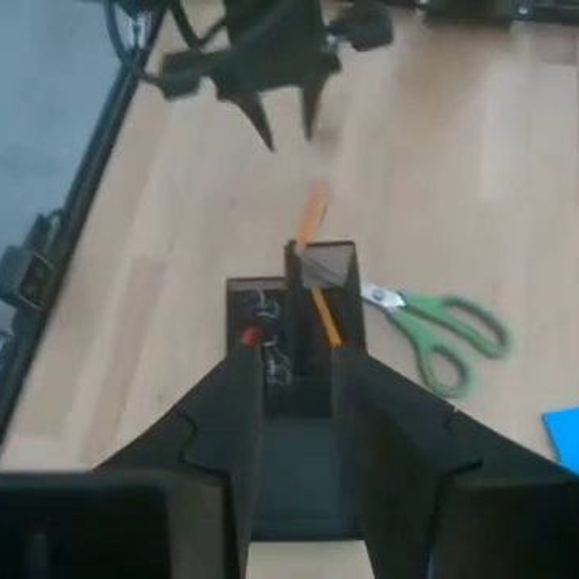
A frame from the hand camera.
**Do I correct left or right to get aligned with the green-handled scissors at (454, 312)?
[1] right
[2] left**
[1]

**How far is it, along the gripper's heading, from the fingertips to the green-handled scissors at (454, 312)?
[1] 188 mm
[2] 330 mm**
[2]

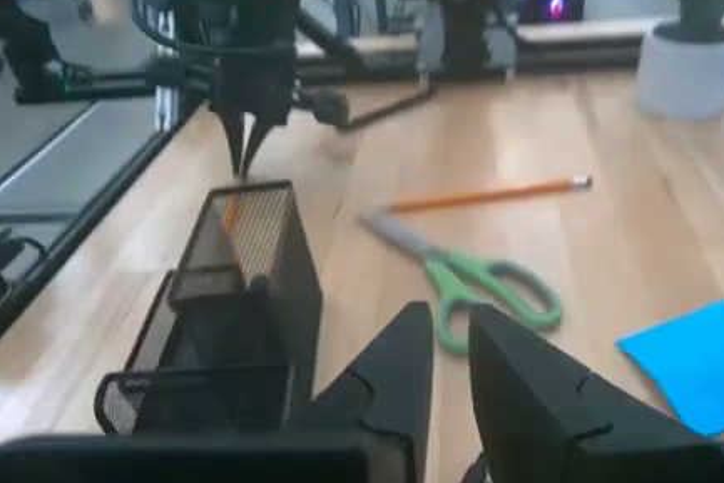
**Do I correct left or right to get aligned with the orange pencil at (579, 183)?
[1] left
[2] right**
[2]

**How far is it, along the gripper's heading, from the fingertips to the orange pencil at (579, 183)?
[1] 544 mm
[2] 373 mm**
[2]

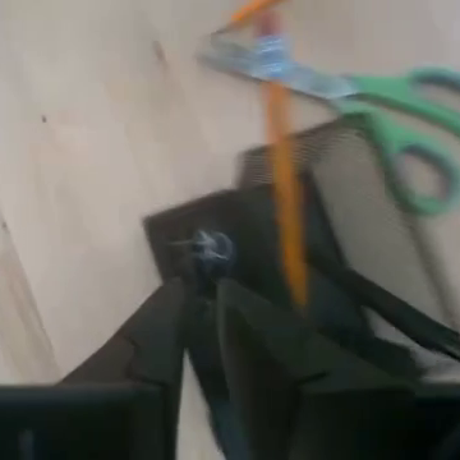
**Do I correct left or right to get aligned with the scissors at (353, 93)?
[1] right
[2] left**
[1]

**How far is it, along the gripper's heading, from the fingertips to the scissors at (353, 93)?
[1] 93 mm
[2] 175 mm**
[2]

